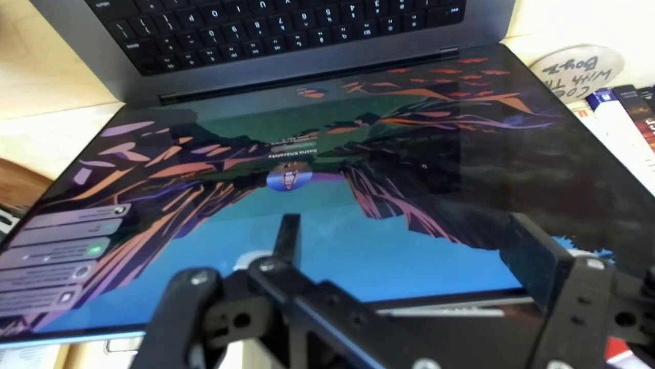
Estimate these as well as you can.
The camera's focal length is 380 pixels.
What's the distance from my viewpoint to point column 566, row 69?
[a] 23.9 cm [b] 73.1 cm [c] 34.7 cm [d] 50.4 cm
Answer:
[c] 34.7 cm
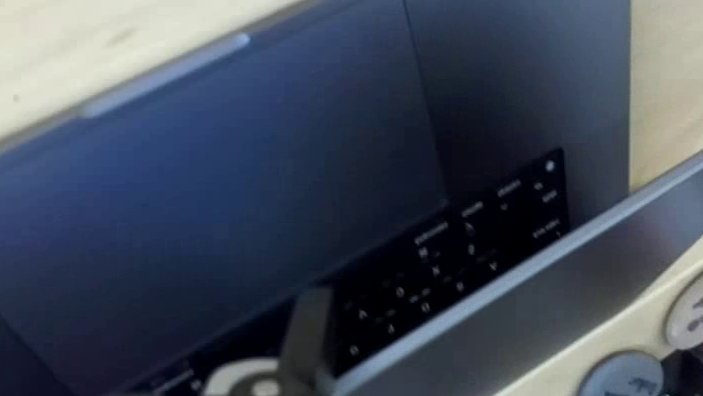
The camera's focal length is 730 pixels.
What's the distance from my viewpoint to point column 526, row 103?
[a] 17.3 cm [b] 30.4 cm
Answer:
[b] 30.4 cm
